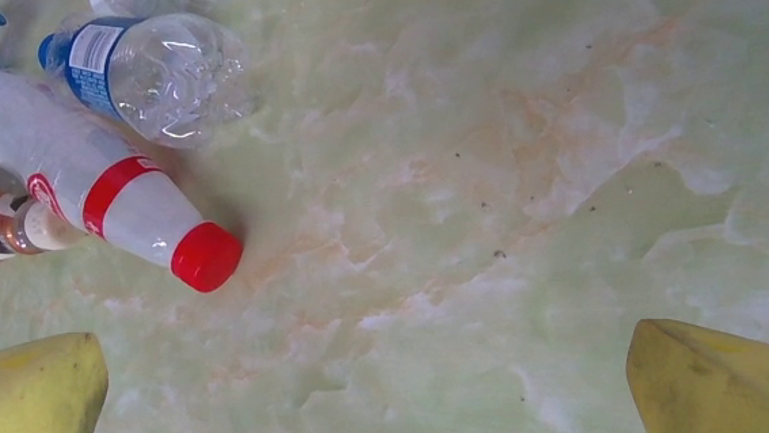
Input: From the camera's perspective, if the gripper moves sideways to knock the red-capped bottle @ 107,193 aside, is the gripper side farthest from the red-capped bottle @ 107,193 its right or left?
Output: right
Input: If you had to nudge the blue-labelled bottle @ 156,75 into the gripper's reach, which direction, right or left, in the camera frame would you nudge it?
Output: right
Input: Where would you grab the blue-labelled bottle @ 156,75, its left or right side, to pull it in toward the middle of the image?
Output: right
